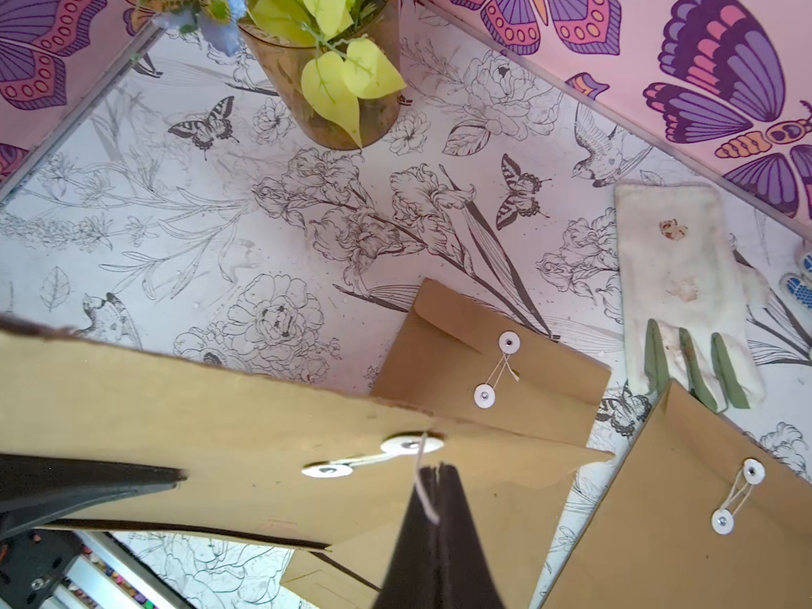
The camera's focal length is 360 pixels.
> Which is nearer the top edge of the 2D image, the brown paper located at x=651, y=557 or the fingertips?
the fingertips
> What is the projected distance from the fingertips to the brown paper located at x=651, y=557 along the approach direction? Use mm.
158mm
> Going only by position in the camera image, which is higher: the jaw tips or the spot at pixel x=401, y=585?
the jaw tips
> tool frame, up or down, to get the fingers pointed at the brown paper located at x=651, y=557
down
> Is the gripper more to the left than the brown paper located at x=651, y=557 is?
yes
